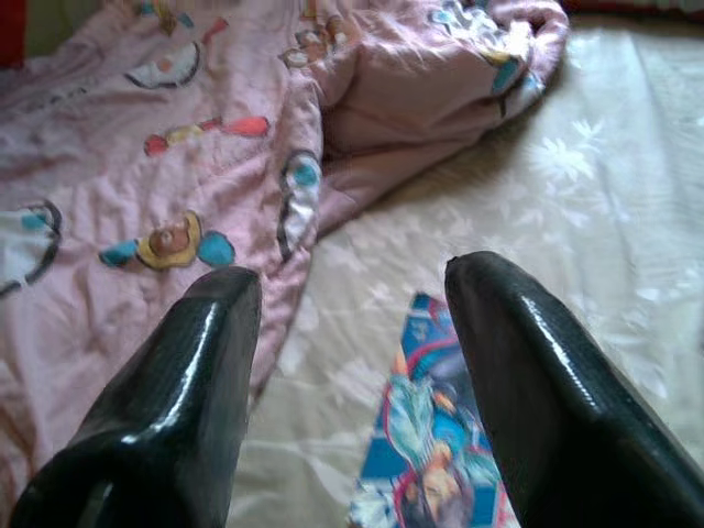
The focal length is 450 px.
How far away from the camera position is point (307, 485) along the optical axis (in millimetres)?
338

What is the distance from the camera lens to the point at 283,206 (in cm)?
46.5

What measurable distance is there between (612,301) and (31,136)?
758 millimetres

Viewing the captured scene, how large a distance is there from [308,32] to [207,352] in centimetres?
96.9

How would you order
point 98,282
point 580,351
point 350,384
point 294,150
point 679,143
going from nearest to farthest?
point 580,351 < point 350,384 < point 98,282 < point 294,150 < point 679,143

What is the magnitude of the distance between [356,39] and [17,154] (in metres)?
0.574

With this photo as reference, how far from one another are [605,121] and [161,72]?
2.346 feet

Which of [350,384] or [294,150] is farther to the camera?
[294,150]

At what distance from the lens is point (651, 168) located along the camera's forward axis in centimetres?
57.6

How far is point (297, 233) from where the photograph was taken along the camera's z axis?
1.462 feet

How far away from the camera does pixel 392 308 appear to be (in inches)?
17.49

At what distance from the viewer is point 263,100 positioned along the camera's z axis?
0.697 m

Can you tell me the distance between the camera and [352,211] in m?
0.538

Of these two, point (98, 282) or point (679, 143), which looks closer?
point (98, 282)

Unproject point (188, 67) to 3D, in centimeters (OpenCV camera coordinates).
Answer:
(-28.4, -34.0, 77.4)

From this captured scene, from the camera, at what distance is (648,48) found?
79.3 centimetres

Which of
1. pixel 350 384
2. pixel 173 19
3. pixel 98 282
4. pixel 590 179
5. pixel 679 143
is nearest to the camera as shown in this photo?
pixel 350 384

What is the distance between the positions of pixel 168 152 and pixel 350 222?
24.9 centimetres

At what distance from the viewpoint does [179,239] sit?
0.436 metres

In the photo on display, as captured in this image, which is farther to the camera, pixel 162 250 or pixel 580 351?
pixel 162 250

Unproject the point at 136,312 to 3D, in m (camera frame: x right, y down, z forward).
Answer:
(-0.197, 0.048, 0.409)

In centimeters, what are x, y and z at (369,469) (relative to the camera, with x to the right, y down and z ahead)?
(1.4, 15.5, 32.9)

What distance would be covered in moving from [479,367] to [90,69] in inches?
36.74
